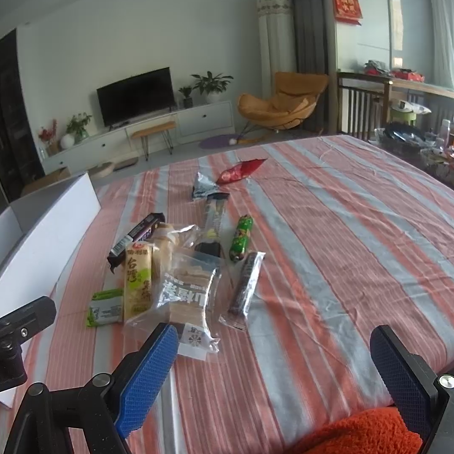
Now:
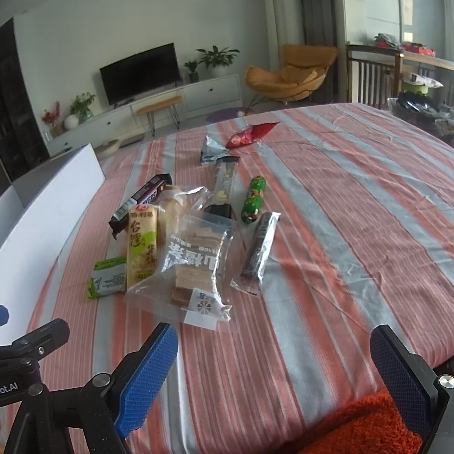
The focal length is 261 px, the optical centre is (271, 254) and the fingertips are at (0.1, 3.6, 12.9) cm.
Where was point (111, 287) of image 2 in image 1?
[109, 317]
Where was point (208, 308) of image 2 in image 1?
[198, 341]
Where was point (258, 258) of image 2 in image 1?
[244, 296]
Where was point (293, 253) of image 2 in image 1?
[276, 291]
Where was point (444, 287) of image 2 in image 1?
[417, 320]
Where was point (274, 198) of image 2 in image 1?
[260, 237]
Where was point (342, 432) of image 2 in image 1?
[315, 451]
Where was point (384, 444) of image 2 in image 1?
out of view
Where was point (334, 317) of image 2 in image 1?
[312, 351]
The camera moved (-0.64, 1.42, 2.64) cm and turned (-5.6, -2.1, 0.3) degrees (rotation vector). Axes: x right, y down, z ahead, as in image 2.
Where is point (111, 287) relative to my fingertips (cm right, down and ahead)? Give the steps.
Match in image 1: (109, 317)
Lens distortion: too large to triangulate
Depth by eye ≈ 25.5 cm
Right of the camera ≈ -18.2 cm
Down from the camera ≈ 3.8 cm
From the fingertips = (right, down, depth) − fingertips = (-18.2, 3.8, 25.5) − (0.1, 3.6, 12.9) = (-18.3, 0.2, 12.6) cm
Would closing now pinch that exact spot? no
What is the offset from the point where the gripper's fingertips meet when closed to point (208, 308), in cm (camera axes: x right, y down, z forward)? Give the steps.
Match in image 1: (198, 341)
Lens distortion: small
Corrected for the turn = (198, 341) rotated by (5.6, 2.1, -0.3) degrees = (210, 313)
Shift in y = 313 − 308 = 5 px, too small to triangulate
Depth by eye ≈ 22.5 cm
Right of the camera ≈ -5.6 cm
Down from the camera ≈ 4.9 cm
From the fingertips = (right, down, depth) − fingertips = (-5.6, 4.9, 22.5) − (0.1, 3.6, 12.9) = (-5.7, 1.3, 9.6) cm
Would closing now pinch that exact spot? no
